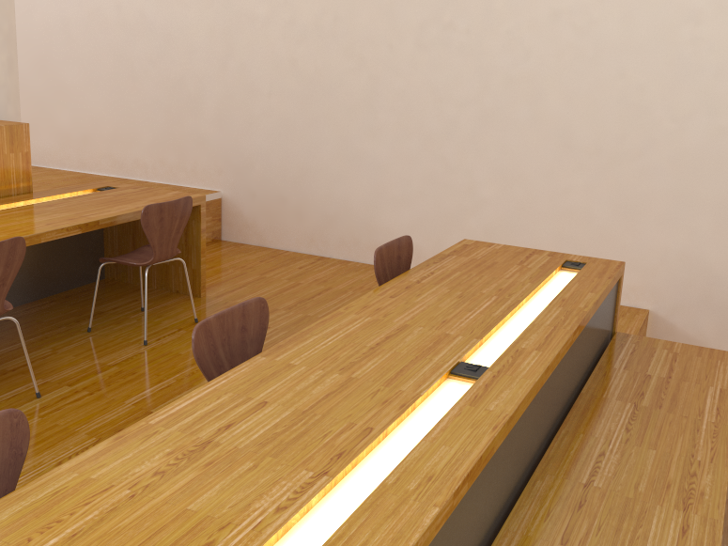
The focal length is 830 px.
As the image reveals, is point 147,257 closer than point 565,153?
Yes

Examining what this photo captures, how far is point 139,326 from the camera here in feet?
14.4

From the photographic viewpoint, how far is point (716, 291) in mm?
4888

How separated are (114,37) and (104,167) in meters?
1.03

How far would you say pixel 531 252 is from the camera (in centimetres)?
379

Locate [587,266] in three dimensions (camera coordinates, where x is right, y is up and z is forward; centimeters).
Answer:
(97, 3, 358)

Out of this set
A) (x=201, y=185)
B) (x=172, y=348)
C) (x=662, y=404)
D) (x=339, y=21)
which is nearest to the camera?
(x=662, y=404)

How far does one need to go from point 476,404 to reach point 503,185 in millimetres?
3359

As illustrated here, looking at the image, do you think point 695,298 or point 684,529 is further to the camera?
point 695,298

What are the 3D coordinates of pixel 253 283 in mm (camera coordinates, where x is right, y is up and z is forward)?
(-696, -64, 5263)

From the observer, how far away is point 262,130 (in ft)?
19.7

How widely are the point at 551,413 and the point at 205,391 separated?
114 cm

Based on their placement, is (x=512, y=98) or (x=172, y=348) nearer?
(x=172, y=348)

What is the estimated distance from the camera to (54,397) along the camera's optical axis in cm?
351

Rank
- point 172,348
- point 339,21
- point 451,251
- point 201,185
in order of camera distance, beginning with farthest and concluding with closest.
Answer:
point 201,185
point 339,21
point 172,348
point 451,251

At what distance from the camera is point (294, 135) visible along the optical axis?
5896 millimetres

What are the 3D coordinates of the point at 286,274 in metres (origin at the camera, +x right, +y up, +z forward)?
(-0.51, -0.01, 5.49)

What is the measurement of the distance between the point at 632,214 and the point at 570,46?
1.08m

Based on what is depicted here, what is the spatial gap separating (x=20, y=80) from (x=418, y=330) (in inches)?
216

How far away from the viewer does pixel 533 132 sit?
515cm

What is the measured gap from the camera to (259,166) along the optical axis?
239 inches

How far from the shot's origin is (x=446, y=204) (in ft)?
18.1

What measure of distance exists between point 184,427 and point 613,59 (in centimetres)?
382
